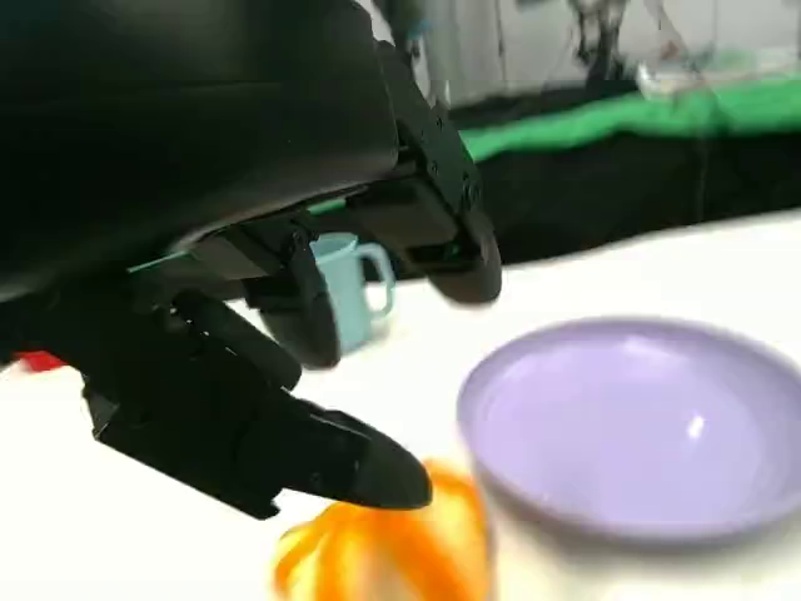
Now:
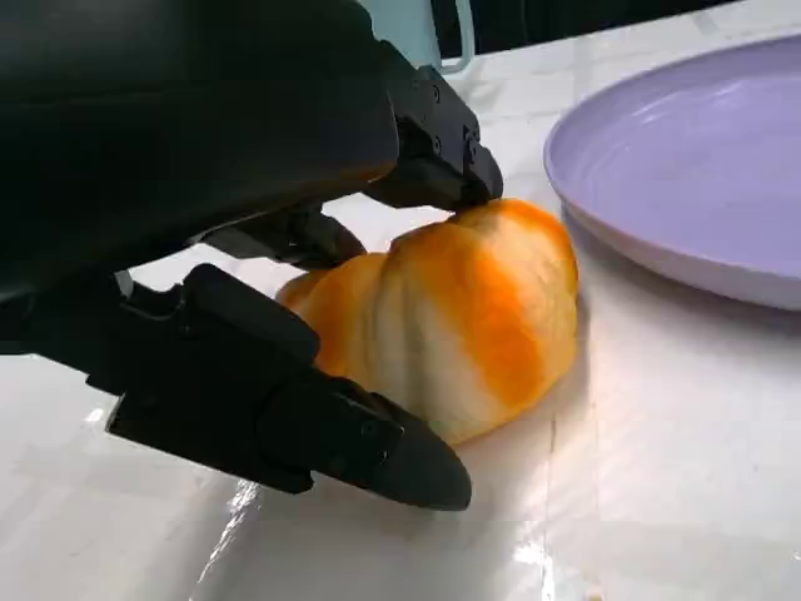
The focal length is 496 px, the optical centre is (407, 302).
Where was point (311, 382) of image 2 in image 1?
on the gripper
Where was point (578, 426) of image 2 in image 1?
out of view
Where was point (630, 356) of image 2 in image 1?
[520, 575]
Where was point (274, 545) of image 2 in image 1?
out of view
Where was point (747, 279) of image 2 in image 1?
[579, 524]
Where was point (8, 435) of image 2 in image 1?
out of view
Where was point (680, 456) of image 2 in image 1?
out of view
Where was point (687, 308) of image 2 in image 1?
[552, 535]
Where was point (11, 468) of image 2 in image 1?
out of view
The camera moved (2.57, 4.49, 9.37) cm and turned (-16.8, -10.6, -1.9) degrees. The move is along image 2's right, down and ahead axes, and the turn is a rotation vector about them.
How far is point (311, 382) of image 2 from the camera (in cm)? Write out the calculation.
Match in image 1: it moves with the camera, so can't triangulate
Estimated depth ≈ 9.1 cm
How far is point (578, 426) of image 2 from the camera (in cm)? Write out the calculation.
Match in image 1: out of view, so can't triangulate
Estimated depth ≈ 13.8 cm
